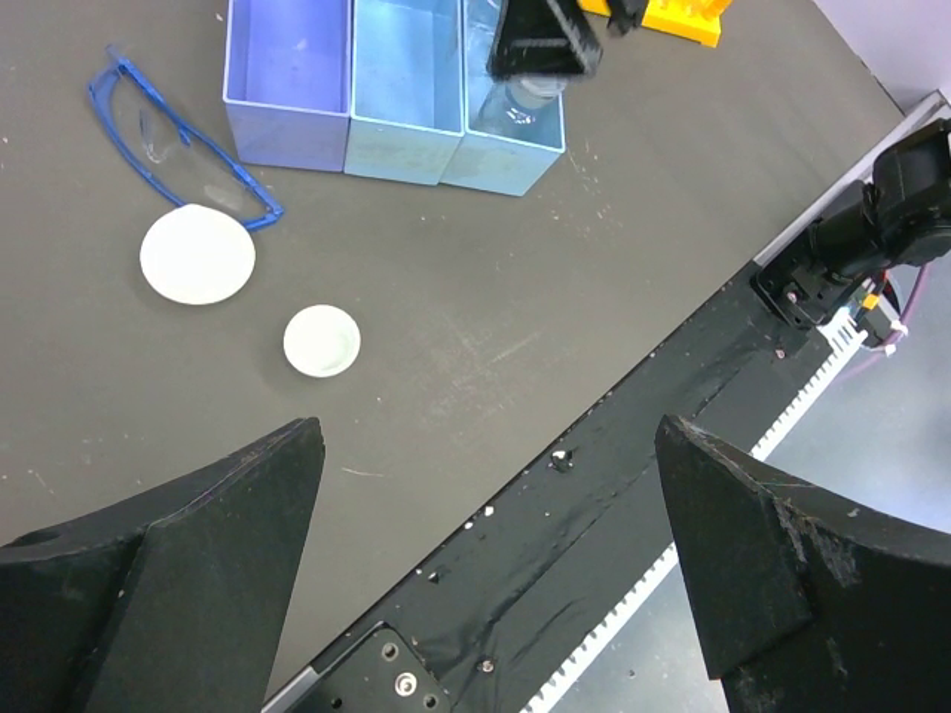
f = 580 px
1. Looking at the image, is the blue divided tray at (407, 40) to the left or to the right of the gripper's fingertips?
Left.
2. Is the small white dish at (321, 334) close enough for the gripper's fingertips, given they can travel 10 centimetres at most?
Nope.
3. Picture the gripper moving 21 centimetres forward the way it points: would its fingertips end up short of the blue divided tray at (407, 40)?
Yep.
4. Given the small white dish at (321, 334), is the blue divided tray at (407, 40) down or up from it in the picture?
Up.
